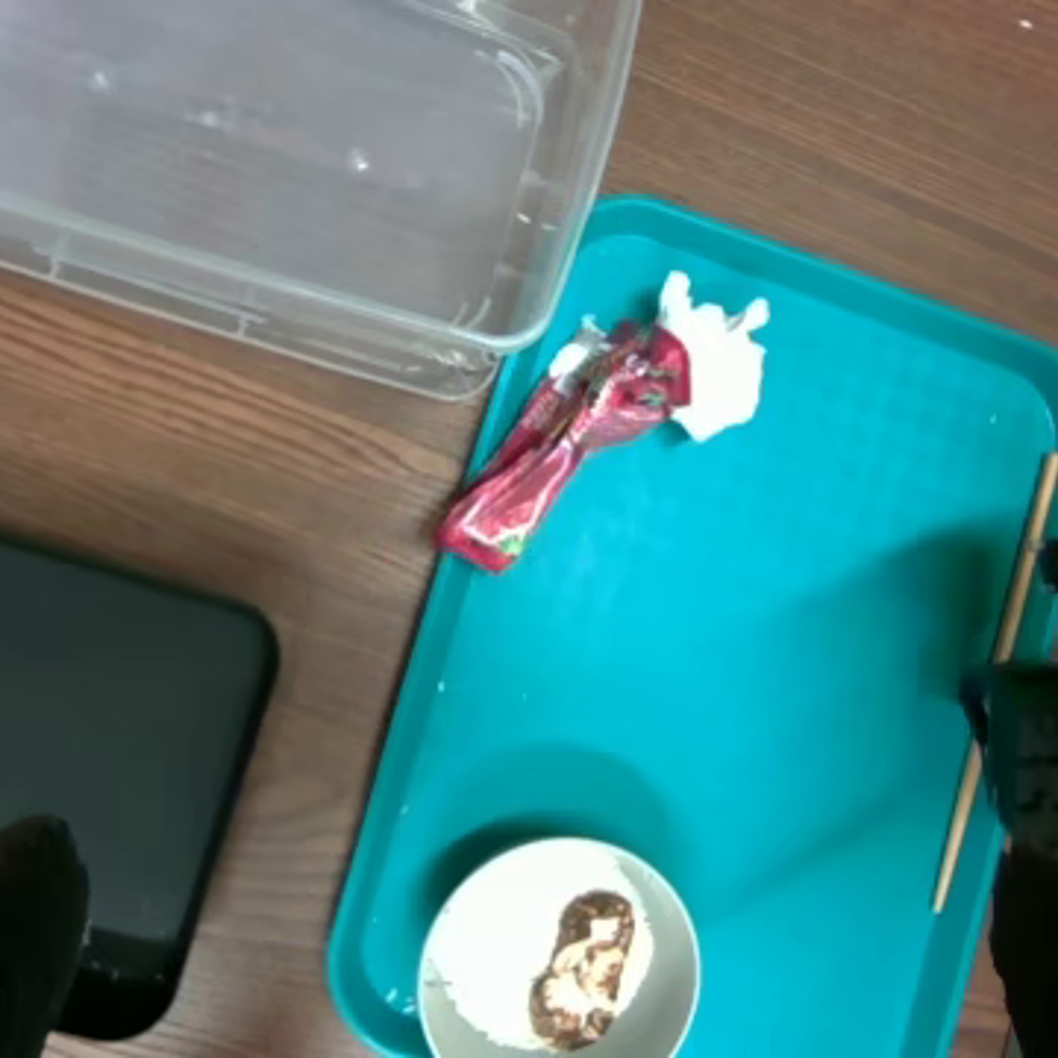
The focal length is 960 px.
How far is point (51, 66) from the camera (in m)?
0.429
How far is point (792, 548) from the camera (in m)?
0.474
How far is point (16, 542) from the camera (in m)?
0.418
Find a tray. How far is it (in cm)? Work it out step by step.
Pixel: (680, 692)
Edges: (430, 601), (965, 749)
Size in the image = √((965 − 430)² + (749 − 601)²) = 555 px
Physical size ≈ 28.2 cm
Distance = focal length × physical size ÷ size in the image = 960 × 28.2 ÷ 555 = 48.8 cm
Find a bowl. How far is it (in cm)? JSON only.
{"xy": [492, 938], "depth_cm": 42.7}
